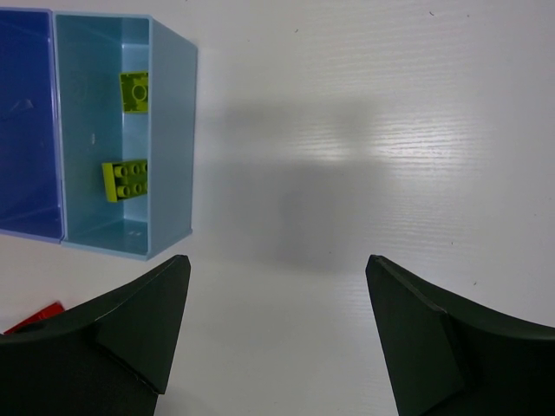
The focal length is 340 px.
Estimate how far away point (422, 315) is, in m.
0.092
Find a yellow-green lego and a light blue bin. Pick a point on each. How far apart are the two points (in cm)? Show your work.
Yellow-green lego: at (126, 178), depth ≈ 28.1 cm
Light blue bin: at (99, 47), depth ≈ 26.8 cm
Offset across the image ≈ 10.4 cm
Depth offset = 28.1 - 26.8 = 1.3 cm
Total distance = sqrt(offset across the image^2 + depth offset^2) = sqrt(10.4^2 + 1.3^2) = 10.5 cm
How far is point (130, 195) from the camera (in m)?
0.284
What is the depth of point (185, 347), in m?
0.347
